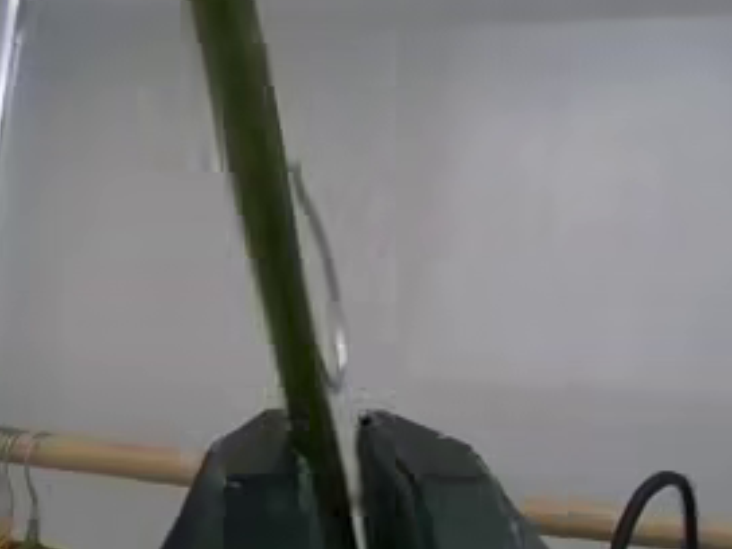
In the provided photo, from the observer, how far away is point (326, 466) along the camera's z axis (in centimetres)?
8.8

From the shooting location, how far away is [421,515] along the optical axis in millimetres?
77

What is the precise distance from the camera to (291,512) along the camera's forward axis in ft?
0.250

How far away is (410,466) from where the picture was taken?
0.270 ft

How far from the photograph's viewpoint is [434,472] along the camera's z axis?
8.2cm

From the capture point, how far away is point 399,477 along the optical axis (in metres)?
0.081
